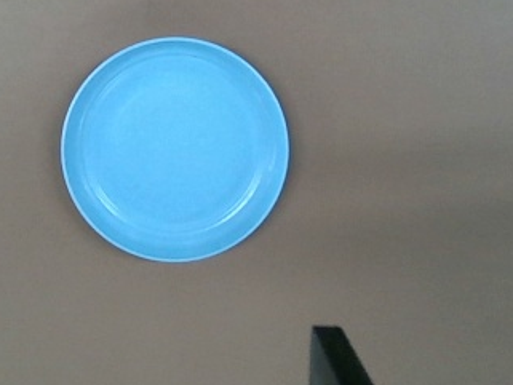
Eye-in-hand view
* **the blue plate width across (millimeters):** 201
